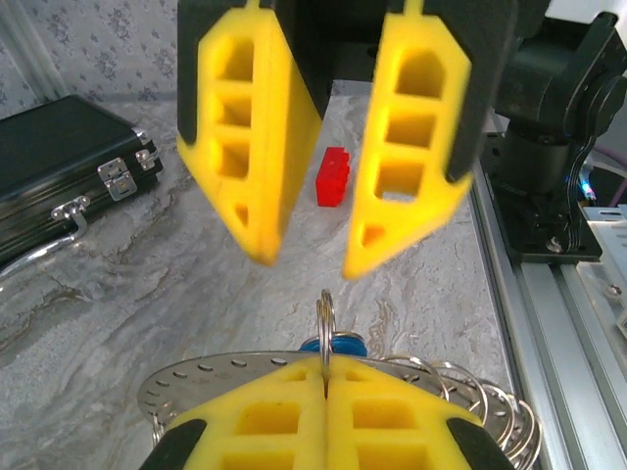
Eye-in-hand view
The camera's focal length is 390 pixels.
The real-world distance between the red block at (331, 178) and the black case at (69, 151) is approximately 10 inches.
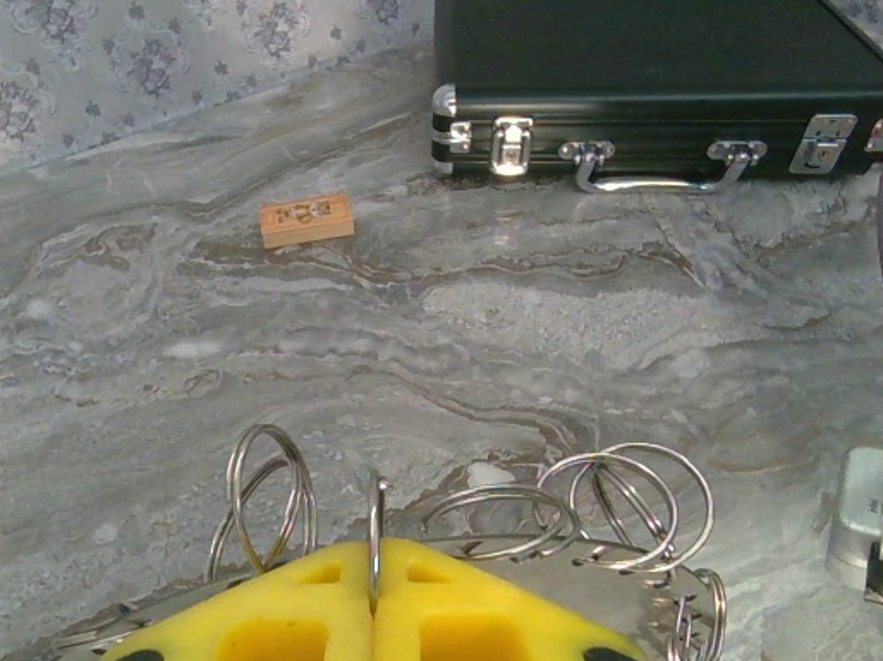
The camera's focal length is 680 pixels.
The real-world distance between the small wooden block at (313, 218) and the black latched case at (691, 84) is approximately 10 inches.
